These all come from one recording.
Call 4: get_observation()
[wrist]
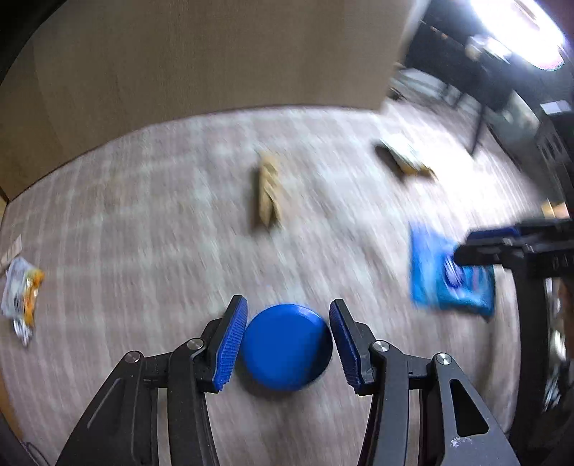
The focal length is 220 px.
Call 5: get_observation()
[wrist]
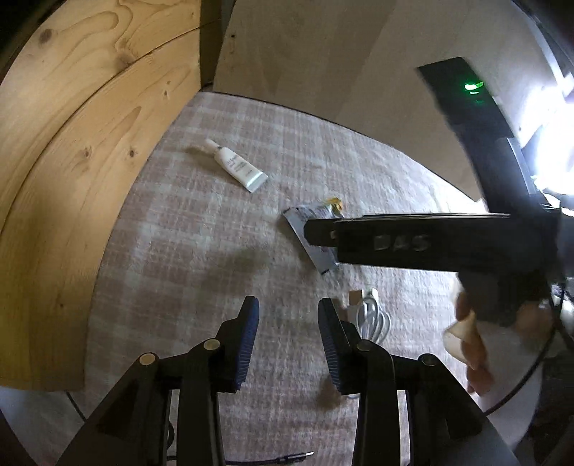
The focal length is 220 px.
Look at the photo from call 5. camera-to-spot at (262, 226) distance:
17 centimeters
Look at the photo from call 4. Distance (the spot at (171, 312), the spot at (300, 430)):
10 centimeters
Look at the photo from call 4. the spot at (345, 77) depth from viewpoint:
17 centimeters
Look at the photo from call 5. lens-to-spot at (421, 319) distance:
18 centimeters
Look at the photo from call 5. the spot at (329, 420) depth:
12 centimeters
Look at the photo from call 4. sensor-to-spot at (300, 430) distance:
9 centimeters
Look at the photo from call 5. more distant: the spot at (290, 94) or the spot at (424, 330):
The spot at (290, 94)
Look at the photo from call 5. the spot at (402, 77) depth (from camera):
20 centimeters
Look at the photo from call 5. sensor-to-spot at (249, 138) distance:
20 centimeters
